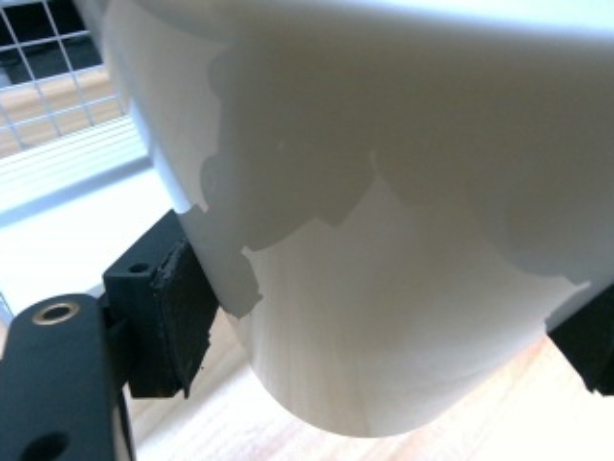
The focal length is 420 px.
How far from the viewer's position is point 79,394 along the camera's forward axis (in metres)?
0.058

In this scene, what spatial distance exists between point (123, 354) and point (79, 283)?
194 mm

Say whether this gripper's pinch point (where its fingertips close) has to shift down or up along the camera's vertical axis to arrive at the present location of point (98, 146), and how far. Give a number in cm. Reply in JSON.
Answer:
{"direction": "up", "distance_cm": 6.6}

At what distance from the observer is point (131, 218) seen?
0.923 ft

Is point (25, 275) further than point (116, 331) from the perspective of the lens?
Yes

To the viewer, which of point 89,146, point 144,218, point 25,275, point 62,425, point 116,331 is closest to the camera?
point 62,425

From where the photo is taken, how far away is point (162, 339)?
0.079 metres

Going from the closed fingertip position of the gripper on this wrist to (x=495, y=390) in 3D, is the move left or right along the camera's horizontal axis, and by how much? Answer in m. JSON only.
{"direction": "right", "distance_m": 0.084}

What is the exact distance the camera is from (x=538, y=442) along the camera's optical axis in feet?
0.657

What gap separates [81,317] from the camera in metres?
0.072

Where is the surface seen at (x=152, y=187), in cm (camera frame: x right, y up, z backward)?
(-10.7, 3.0, -30.2)

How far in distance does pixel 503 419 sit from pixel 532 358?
0.044m

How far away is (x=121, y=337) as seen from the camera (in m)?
0.077

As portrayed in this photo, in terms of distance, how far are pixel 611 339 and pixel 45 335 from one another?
0.099 m

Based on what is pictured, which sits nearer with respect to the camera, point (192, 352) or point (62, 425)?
point (62, 425)

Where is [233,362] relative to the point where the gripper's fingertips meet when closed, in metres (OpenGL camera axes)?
(-0.059, -0.069, -0.120)

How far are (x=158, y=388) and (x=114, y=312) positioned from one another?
1.8 centimetres

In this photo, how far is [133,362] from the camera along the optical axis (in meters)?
0.082

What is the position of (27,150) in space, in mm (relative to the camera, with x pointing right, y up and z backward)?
(-205, 59, -326)

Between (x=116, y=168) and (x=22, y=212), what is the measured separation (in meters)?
0.065

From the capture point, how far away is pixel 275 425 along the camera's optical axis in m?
0.208

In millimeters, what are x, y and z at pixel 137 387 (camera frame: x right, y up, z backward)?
(-33, -31, -85)

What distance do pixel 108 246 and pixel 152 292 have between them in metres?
0.212

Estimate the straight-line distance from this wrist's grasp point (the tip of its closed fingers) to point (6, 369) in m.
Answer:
0.080

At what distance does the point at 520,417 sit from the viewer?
0.686ft

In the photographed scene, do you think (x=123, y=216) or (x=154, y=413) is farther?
(x=123, y=216)

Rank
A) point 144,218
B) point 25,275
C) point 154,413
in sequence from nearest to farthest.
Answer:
point 154,413 → point 25,275 → point 144,218
